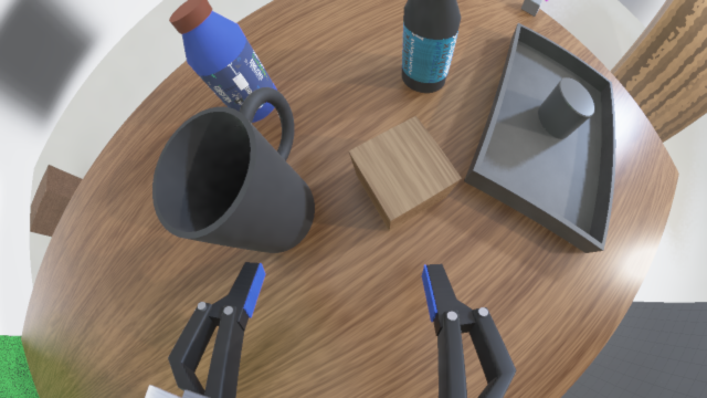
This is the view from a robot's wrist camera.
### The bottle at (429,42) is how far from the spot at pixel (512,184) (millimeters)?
129

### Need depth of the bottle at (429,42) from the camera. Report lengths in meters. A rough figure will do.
0.16

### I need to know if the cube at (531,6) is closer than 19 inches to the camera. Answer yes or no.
yes

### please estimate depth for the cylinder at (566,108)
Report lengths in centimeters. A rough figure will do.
15

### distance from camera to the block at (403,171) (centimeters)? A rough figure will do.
15

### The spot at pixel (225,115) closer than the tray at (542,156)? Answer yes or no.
yes

